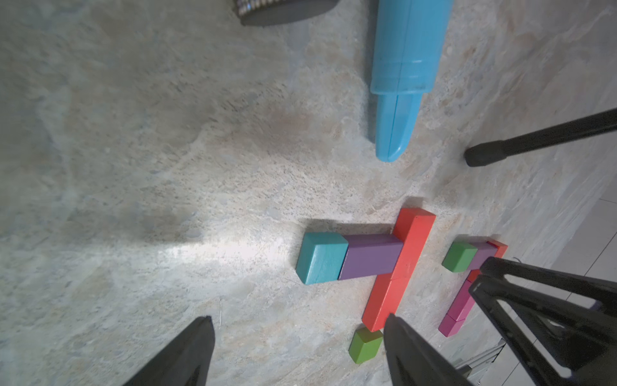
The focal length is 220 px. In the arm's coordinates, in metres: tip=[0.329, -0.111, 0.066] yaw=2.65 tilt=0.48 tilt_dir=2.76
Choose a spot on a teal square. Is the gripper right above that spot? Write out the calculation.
Teal square: pixel (320, 262)
Spot straight below the gripper: (263, 254)
Gap right in the image ≈ 0.033 m
Gap up in the image ≈ -0.007 m
Image right, in the arm's axes = (cos(yaw), sin(yaw)) = (cos(2.65), sin(2.65)) = (-0.882, 0.472)
Image up, in the arm's axes = (-sin(yaw), cos(yaw)) = (-0.472, -0.882)
Move = gap right × image right + gap up × image up = 0.033 × (-0.882, 0.472) + (-0.007) × (-0.472, -0.882) = (-0.026, 0.022) m
Target = tip + move = (0.329, -0.111) + (-0.026, 0.022) = (0.303, -0.089) m
Distance to move = √((-0.026)² + 0.022²) = 0.034 m
Lined up (within 0.02 m)? 0.034 ≥ 0.02, so no
